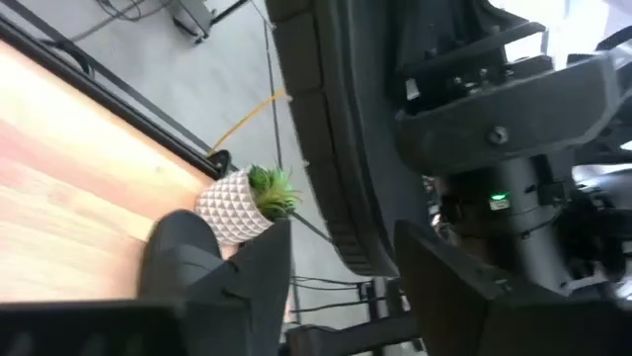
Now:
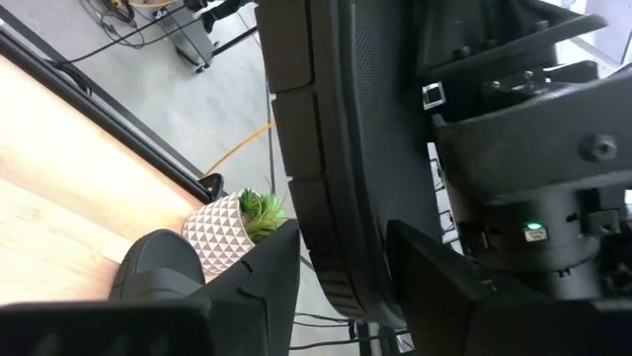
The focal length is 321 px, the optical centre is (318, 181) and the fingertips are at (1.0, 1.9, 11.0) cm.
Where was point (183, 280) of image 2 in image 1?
[202, 255]
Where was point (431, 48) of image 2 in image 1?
[408, 49]
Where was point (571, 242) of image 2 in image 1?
[531, 210]
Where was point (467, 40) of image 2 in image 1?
[440, 39]
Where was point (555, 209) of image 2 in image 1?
[517, 182]
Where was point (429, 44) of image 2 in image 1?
[406, 45]
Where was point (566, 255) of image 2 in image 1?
[526, 220]
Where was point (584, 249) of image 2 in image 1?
[542, 215]
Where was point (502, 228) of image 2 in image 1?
[474, 200]
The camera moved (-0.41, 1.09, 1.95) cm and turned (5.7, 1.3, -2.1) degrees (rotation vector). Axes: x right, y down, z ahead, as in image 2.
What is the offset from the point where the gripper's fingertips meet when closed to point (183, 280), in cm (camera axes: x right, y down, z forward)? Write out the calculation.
Match in image 1: (202, 255)
Lens distortion: small
With the camera's turn undone = (202, 255) rotated by (-5.7, -1.3, 2.1) degrees = (187, 286)
Parallax in y = 286 − 280 = 6 px, too small to triangulate
Depth ≈ 27.2 cm
Right of the camera ≈ -11.6 cm
Down from the camera ≈ 8.5 cm
From the fingertips = (right, down, depth) − fingertips = (-11.6, 8.5, 27.2) − (1.0, 1.9, 11.0) = (-12.6, 6.6, 16.2) cm
Would closing now pinch that exact spot? no
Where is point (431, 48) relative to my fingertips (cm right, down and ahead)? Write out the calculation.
Match in image 1: (408, 49)
Lens distortion: small
With the camera's turn undone = (408, 49) rotated by (-5.7, -1.3, 2.1) degrees = (401, 89)
Parallax in y = 89 − 48 = 41 px
Pixels from centre = 89 − 181 = -92 px
Depth = (focal length × move down − pixels from centre × move ahead) / parallax = (321 × 1.09 − (-92) × 1.95) / 41 = (349.89 − (-179.4)) / 41 = 529.29 / 41 = 12.9 cm
Right of the camera = (x − centre x) × depth / focal length = (431 − 318) × 12.9 / 321 = 4.5 cm
Down from the camera = (y − centre y) × depth / focal length = (48 − 181) × 12.9 / 321 = -5.3 cm
From the fingertips = (right, down, depth) − fingertips = (4.5, -5.3, 12.9) − (1.0, 1.9, 11.0) = (3.5, -7.2, 1.9) cm
Would closing now pinch that exact spot? no
